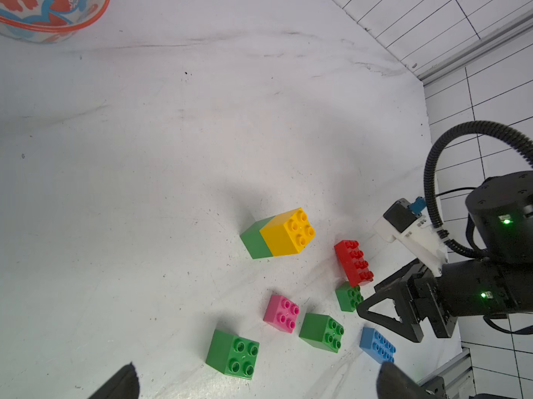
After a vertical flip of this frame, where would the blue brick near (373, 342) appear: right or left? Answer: right
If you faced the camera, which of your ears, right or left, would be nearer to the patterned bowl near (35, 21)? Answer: right
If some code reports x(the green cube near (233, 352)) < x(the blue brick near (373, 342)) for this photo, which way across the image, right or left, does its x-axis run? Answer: right
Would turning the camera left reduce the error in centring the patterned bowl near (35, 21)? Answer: yes
